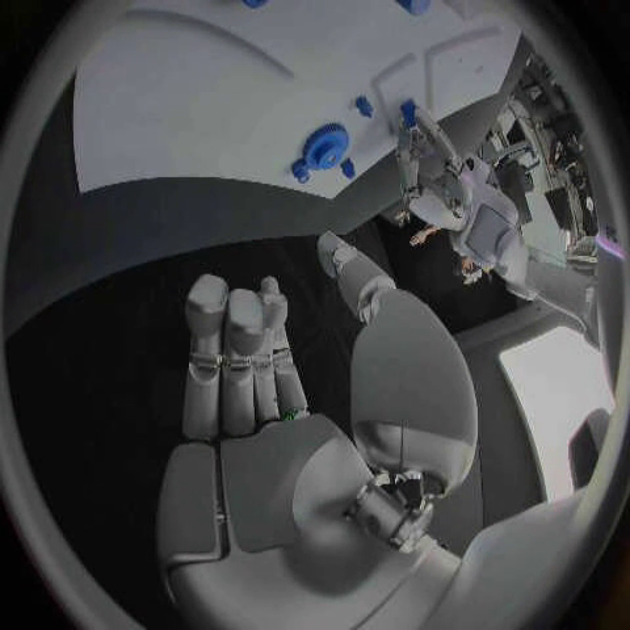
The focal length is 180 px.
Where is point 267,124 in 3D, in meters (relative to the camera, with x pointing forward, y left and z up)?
(0.123, 0.039, 0.139)

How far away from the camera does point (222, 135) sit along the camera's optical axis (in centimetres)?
11.1

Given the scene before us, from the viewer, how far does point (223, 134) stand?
11.0 centimetres

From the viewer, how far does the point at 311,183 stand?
26.5cm

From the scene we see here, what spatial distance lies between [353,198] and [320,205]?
11.8 centimetres

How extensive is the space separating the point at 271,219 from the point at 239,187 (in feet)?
0.448

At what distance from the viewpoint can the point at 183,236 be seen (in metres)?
0.207

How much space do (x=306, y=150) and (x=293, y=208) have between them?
0.158 meters

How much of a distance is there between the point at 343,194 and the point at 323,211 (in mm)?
68

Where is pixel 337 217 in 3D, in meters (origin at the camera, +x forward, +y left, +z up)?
(0.529, -0.089, 0.247)

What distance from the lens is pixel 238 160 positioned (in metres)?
0.148

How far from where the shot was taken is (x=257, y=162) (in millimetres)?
164

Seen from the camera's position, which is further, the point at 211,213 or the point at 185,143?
the point at 211,213

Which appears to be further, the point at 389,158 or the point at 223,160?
the point at 389,158

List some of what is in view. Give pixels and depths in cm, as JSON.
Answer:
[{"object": "gear", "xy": [324, 142], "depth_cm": 16.4}]

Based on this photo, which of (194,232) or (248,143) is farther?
(194,232)

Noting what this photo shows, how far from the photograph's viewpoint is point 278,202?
28.2 centimetres

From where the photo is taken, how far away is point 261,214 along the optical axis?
0.288 meters
